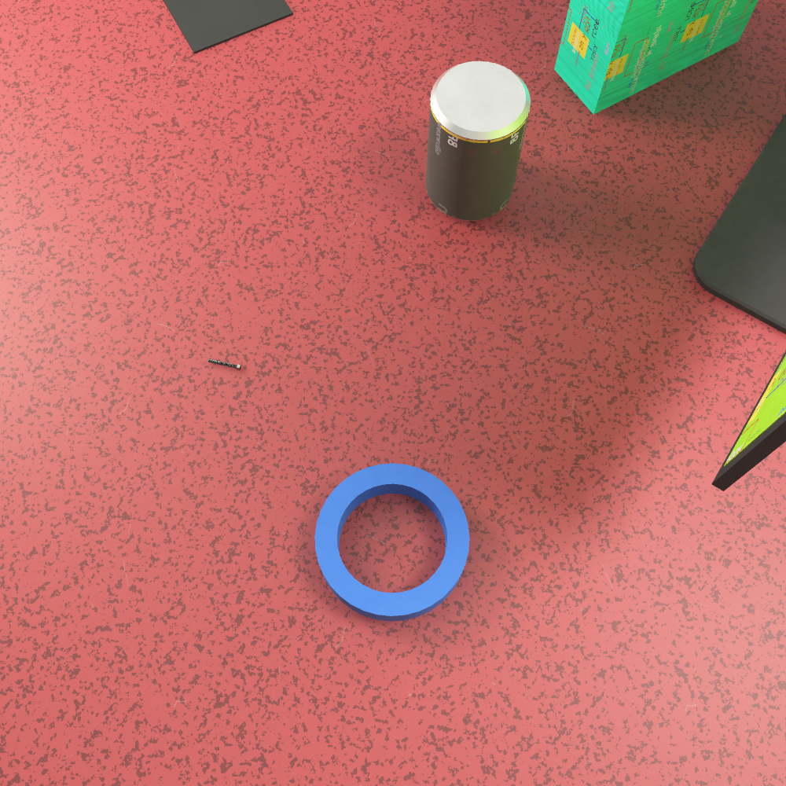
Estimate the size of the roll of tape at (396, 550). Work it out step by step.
True size ~ 10.8 cm
Endpoints: (357, 471), (427, 611)
Apparent size = sqrt((427 - 357)**2 + (611 - 471)**2) = 157 px
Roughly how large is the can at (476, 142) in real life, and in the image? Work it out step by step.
True size ~ 12.4 cm
Endpoints: (472, 220), (482, 61)
Apparent size = sqrt((482 - 472)**2 + (220 - 61)**2) = 159 px
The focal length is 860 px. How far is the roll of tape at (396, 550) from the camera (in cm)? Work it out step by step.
Depth = focal length * true size / apparent size = 860 * 10.8 / 157 = 59.2 cm
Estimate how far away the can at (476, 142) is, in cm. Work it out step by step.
Depth = focal length * true size / apparent size = 860 * 12.4 / 159 = 67.1 cm
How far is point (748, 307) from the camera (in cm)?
67.9
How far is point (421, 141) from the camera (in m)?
0.753
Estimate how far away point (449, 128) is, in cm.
62.5
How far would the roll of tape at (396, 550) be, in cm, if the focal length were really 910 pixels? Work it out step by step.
Depth = focal length * true size / apparent size = 910 * 10.8 / 157 = 62.6 cm
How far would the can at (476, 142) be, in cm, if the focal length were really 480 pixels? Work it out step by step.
Depth = focal length * true size / apparent size = 480 * 12.4 / 159 = 37.4 cm
